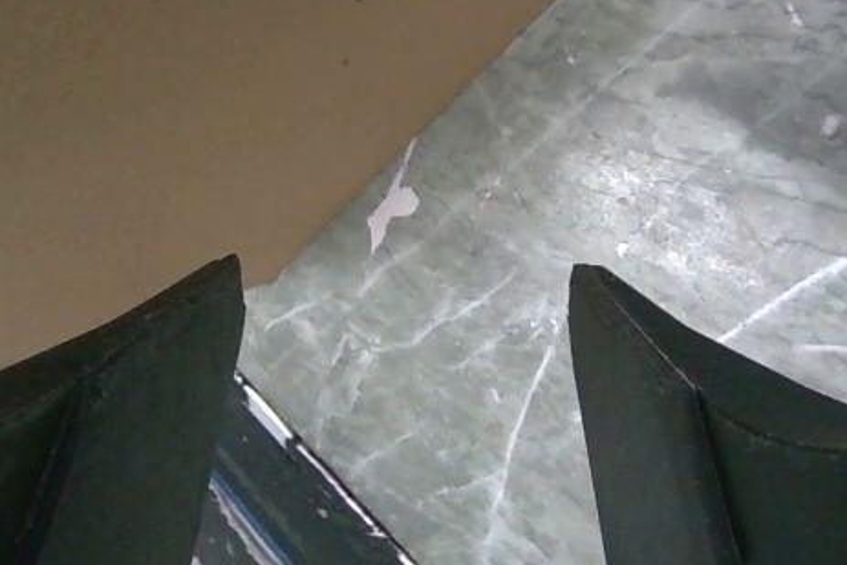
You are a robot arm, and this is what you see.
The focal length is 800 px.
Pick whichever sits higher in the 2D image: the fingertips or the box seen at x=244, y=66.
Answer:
The box seen at x=244, y=66.
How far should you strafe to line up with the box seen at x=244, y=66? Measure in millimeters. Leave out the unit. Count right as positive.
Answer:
-39
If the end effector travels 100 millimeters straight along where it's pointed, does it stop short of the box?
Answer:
No.
